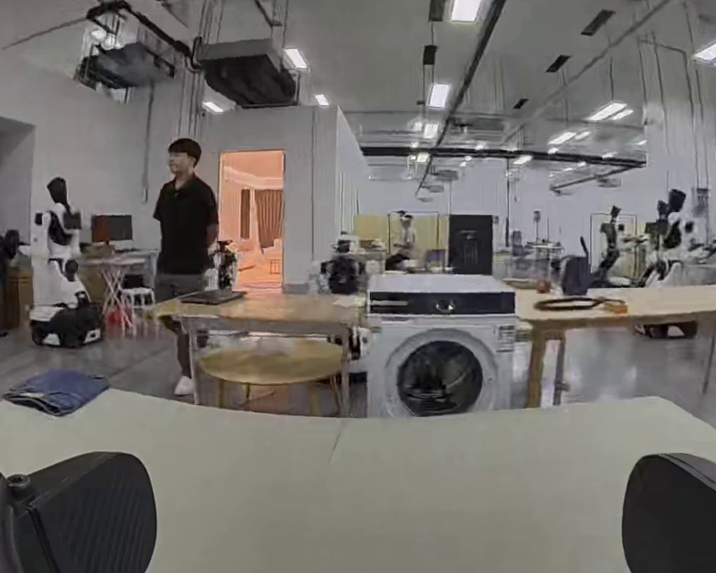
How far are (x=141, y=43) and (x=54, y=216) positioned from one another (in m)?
2.792

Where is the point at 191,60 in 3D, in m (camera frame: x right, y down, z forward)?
(-2.429, -3.152, 5.104)

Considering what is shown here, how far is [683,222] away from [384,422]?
13.544 ft

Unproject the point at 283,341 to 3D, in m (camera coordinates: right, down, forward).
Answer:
(-0.429, 0.319, 2.394)

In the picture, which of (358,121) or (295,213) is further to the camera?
(358,121)

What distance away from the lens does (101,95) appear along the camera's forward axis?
497.4cm

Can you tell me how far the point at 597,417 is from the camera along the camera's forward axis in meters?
1.014

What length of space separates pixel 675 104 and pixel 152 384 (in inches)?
310.21

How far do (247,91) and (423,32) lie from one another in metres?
3.976

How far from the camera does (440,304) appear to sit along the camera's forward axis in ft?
5.236

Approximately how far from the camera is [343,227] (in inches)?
285.69

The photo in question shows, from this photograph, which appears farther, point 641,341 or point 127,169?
point 127,169

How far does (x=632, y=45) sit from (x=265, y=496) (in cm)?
843.3

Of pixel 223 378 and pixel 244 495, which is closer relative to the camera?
pixel 244 495

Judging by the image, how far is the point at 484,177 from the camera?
8384 mm

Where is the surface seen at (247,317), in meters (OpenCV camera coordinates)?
(-0.455, 0.132, 1.694)

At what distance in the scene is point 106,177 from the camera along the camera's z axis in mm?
5273

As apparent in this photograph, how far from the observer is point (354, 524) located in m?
0.680

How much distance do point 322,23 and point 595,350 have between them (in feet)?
24.160

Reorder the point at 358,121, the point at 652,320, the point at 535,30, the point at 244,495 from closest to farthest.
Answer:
1. the point at 244,495
2. the point at 652,320
3. the point at 535,30
4. the point at 358,121

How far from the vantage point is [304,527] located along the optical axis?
668mm

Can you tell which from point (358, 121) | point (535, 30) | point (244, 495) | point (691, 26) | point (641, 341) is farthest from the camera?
point (358, 121)

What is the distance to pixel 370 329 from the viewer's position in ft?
5.354
